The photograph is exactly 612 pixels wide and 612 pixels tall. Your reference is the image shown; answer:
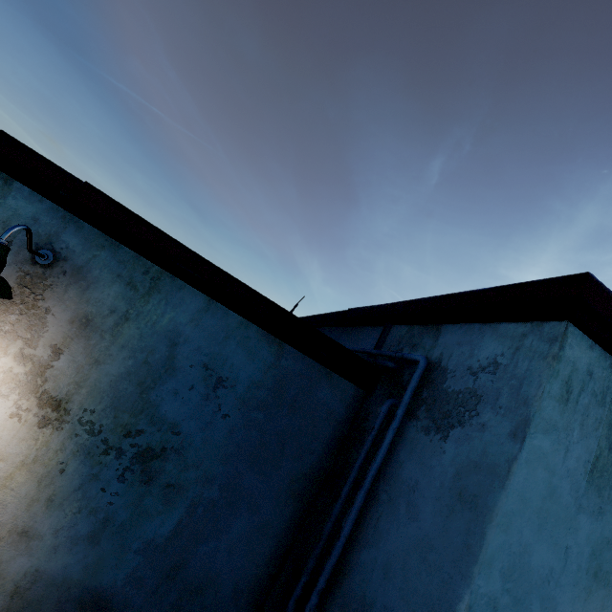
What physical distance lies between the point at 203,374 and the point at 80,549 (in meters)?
1.52

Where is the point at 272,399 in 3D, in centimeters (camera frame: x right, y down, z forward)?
(-31, 85, 280)

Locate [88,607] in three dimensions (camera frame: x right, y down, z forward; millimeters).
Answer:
(-1632, 2263, 2295)

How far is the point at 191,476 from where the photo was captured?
8.41ft

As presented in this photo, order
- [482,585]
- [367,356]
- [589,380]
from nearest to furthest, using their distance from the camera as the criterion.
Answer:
[482,585], [589,380], [367,356]

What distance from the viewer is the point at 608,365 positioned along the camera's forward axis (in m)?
1.80

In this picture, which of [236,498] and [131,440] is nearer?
[131,440]

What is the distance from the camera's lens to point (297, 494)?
9.21 ft

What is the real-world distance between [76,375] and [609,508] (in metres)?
3.60

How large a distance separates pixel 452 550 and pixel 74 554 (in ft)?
8.74

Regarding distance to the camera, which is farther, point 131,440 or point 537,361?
point 131,440

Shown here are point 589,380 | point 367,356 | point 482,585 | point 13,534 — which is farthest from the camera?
point 367,356

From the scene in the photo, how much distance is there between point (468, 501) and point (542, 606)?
0.56 m

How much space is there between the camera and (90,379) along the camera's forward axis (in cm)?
241

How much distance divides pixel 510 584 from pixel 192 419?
228cm

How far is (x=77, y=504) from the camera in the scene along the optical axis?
2324mm

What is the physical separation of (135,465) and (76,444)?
464 mm

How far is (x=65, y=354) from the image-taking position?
2.37 m

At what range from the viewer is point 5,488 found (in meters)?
2.21

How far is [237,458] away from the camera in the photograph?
268cm

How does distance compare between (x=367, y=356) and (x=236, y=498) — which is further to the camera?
(x=367, y=356)

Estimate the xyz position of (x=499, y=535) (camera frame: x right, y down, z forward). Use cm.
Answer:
(94, 111, 149)

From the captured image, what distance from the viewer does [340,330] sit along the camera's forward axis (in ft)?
15.5
